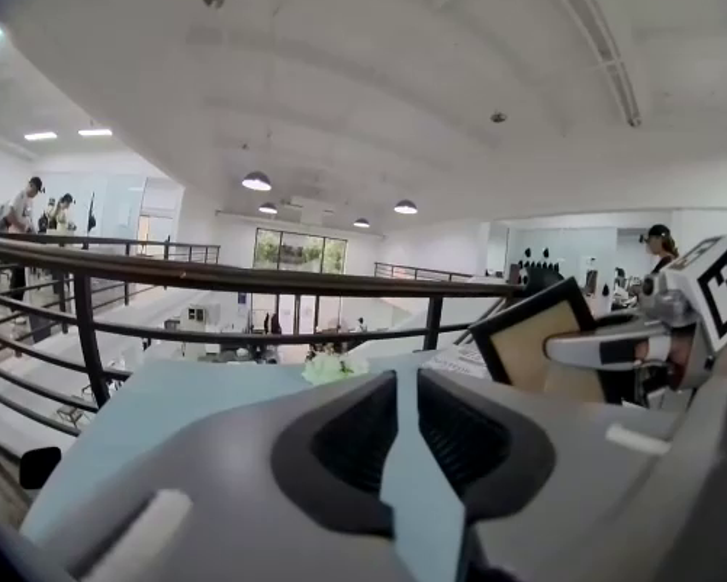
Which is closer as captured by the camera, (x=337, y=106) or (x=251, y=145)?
(x=337, y=106)

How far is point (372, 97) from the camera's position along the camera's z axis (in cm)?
261.7

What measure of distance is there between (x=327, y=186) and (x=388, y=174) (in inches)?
74.12

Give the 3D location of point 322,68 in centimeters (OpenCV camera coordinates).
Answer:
(-69.2, -302.5, 213.4)

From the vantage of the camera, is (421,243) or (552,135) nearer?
(552,135)

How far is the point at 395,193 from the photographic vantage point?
19.015 feet

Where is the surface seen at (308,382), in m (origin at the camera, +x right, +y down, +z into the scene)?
(-0.144, 0.236, 0.553)

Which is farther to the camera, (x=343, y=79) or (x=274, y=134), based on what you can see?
(x=274, y=134)

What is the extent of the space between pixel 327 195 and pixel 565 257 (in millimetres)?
6516

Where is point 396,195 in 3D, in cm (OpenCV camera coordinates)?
(92.6, -277.3, 585.3)

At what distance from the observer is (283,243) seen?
6407 millimetres

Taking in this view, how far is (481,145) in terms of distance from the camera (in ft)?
10.554

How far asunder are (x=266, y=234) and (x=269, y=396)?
22.044ft

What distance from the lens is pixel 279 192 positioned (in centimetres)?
580.5

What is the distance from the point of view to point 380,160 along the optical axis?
4.325 meters

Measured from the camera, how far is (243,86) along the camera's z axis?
2.361 m

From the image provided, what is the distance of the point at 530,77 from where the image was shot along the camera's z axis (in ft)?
4.829

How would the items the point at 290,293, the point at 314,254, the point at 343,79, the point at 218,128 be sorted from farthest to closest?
the point at 314,254, the point at 218,128, the point at 343,79, the point at 290,293

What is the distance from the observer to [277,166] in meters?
4.761

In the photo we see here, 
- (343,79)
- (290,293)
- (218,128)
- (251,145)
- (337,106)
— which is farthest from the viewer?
(251,145)

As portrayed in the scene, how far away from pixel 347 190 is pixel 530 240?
17.190ft

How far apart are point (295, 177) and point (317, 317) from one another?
4252mm

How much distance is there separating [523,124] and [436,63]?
180.8 cm
